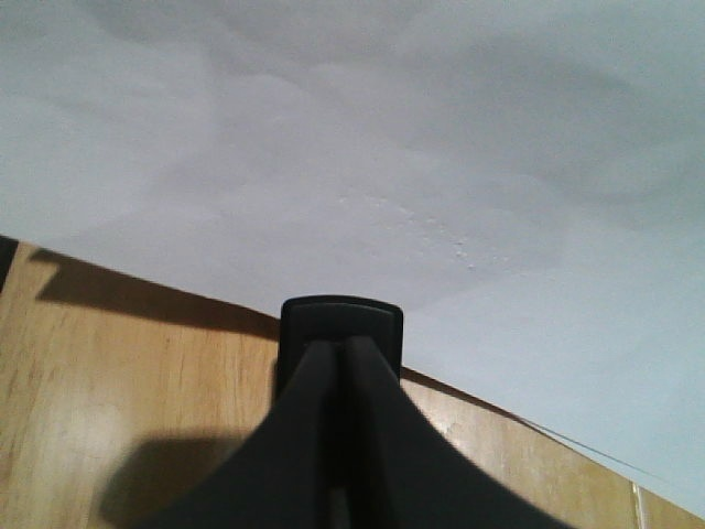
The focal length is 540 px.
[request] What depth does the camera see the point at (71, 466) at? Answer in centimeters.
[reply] 21.0 centimeters
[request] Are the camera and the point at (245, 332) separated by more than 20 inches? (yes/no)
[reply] no
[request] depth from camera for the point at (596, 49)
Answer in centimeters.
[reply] 27.2 centimeters
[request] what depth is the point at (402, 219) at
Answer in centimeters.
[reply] 24.1 centimeters
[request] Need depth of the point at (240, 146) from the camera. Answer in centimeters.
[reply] 25.5 centimeters
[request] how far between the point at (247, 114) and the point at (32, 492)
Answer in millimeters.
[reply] 180 millimeters
